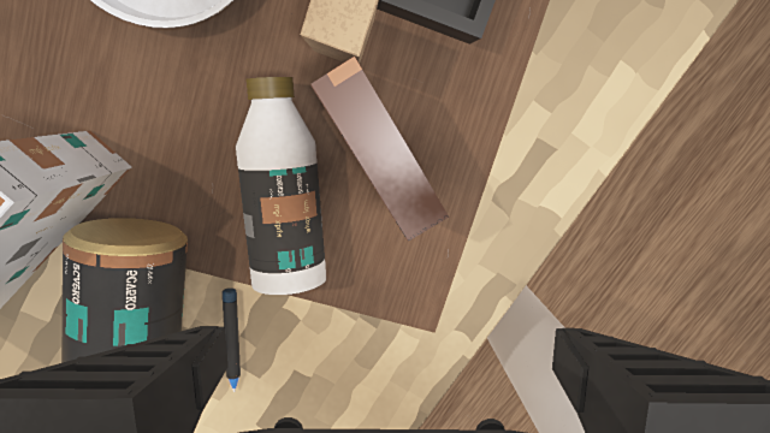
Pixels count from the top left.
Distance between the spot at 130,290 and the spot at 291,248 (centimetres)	10.1
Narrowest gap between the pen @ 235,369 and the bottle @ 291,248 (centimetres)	2.6
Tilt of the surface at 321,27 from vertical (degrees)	90
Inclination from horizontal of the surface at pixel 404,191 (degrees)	0
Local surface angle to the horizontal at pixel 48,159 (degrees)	90
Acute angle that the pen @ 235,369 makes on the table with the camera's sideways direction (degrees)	89
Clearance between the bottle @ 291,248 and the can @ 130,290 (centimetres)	4.0
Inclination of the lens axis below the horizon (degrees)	77
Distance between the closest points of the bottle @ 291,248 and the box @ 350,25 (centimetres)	2.2
